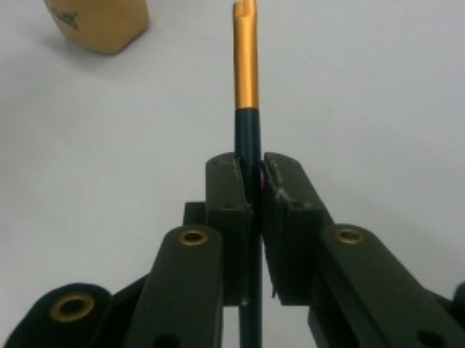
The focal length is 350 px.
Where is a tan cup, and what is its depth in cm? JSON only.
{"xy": [102, 25], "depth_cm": 27.3}
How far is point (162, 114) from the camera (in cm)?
24.9
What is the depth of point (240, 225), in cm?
7.2
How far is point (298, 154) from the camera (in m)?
0.213
